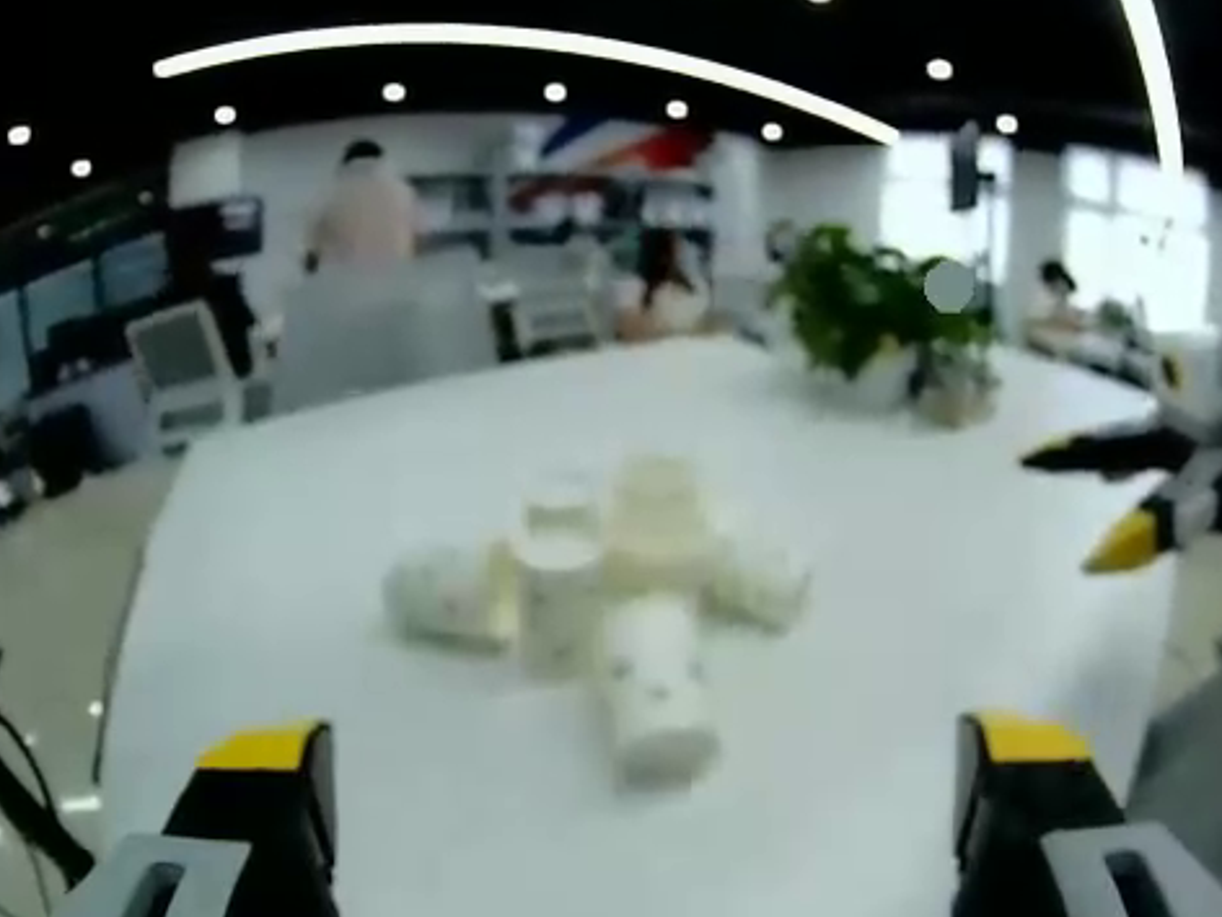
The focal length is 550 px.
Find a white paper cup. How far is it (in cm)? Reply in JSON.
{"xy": [661, 724], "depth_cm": 24.9}
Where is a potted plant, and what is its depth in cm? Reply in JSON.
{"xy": [858, 306], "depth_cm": 75.1}
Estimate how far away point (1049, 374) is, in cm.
130.8
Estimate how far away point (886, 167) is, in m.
4.633
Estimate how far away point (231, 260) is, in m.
2.124
